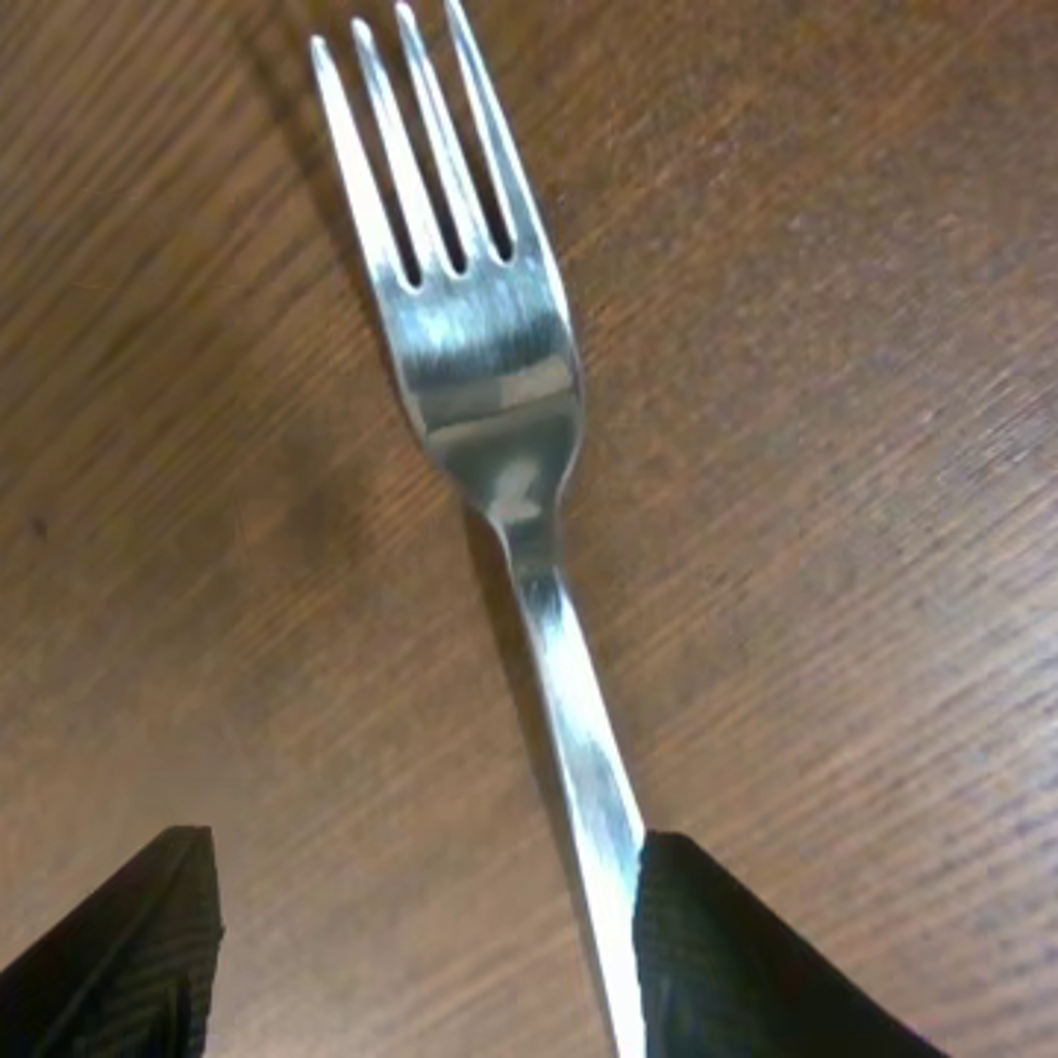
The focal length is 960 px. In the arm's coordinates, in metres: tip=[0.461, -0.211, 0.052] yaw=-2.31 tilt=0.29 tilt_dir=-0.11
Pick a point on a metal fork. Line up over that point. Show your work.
Metal fork: at (477, 324)
Going straight down, the gripper lands at: (478, 676)
Offset right in the picture: about -0.001 m
Offset up in the picture: about 0.055 m
Picture right, in the arm's axes = (cos(yaw), sin(yaw)) = (cos(-2.31), sin(-2.31)) = (-0.674, -0.739)
Picture up, in the arm's axes = (-sin(yaw), cos(yaw)) = (0.739, -0.674)
Move = offset right * picture right + offset up * picture up = -0.001 * (-0.674, -0.739) + 0.055 * (0.739, -0.674) = (0.041, -0.036) m
New position = tip + move = (0.461, -0.211) + (0.041, -0.036) = (0.502, -0.247) m
Length of the move = sqrt(0.041^2 + (-0.036)^2) = 0.055 m
Already lined up (within 0.02 m)? 0.055 >= 0.02, so no
